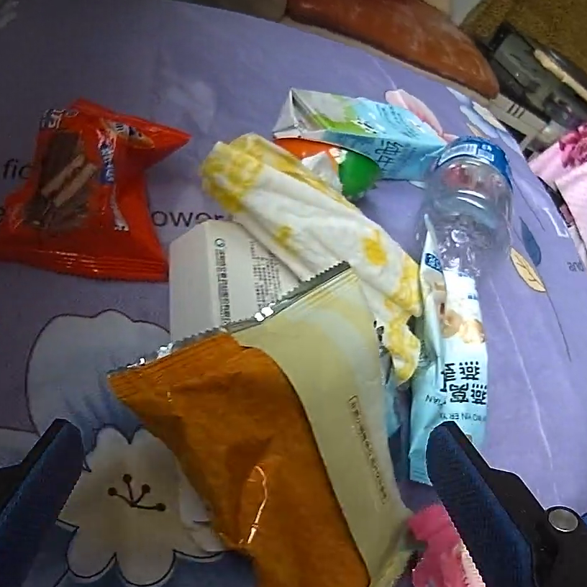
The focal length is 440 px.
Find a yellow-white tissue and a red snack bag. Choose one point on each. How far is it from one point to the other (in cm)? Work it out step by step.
Yellow-white tissue: at (315, 214), depth ~ 17.4 cm
Red snack bag: at (85, 192), depth ~ 17.8 cm
Difference across the image ~ 9.9 cm
Depth difference = 17.8 - 17.4 = 0.4 cm
Distance = sqrt(difference across the image**2 + depth difference**2) = sqrt(9.9**2 + 0.4**2) = 9.9 cm
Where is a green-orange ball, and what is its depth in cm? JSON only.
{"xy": [355, 174], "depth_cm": 24.0}
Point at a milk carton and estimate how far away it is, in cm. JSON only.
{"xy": [358, 127], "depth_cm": 25.8}
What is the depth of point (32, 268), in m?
0.184
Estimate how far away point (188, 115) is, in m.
0.271
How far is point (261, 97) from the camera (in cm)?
31.0
